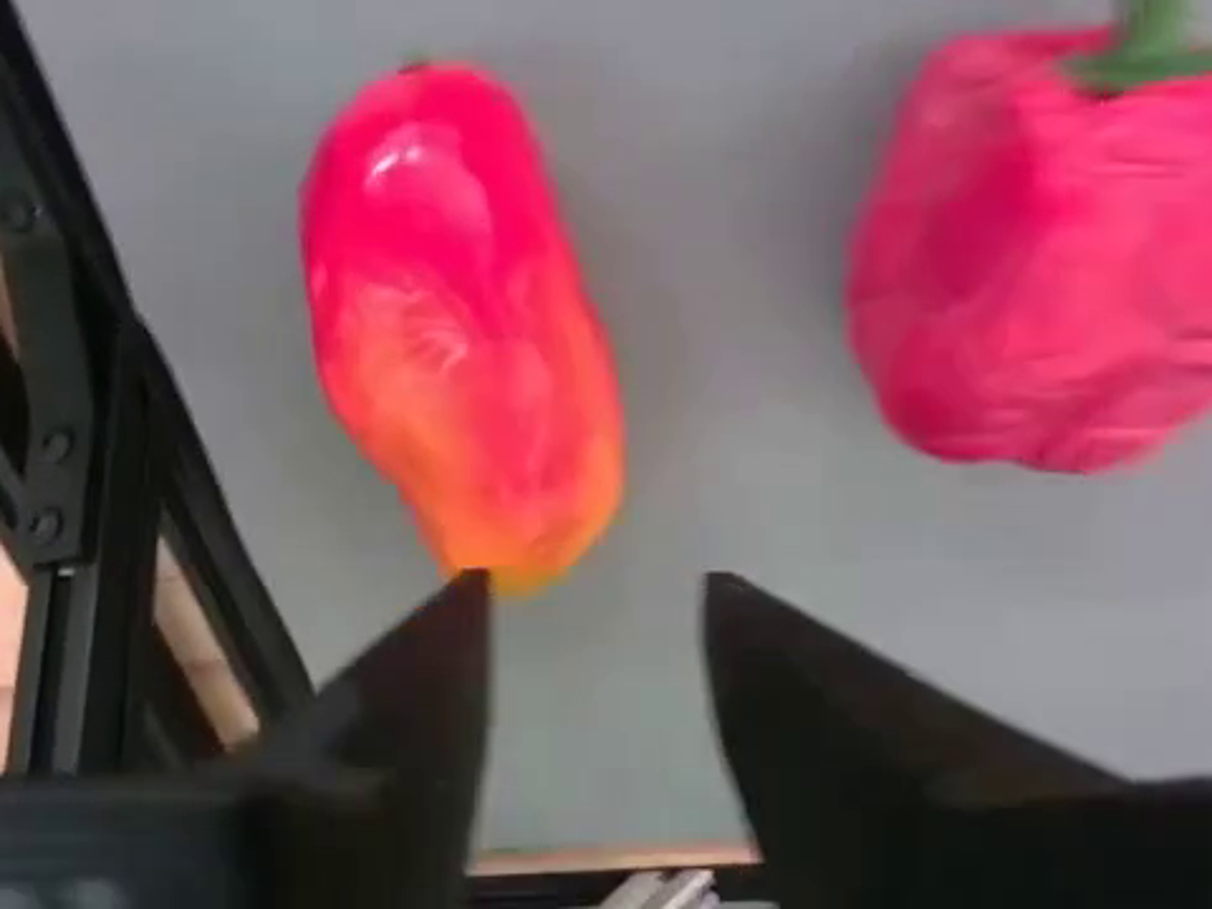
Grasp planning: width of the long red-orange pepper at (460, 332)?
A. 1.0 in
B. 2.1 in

B

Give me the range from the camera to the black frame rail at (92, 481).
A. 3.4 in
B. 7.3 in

B

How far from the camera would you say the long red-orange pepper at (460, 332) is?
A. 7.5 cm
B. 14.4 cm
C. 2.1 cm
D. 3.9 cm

B

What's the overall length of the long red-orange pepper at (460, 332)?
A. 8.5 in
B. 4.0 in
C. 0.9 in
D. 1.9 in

B

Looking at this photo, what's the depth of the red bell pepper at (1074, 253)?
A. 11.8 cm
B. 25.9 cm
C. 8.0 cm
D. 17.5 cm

A

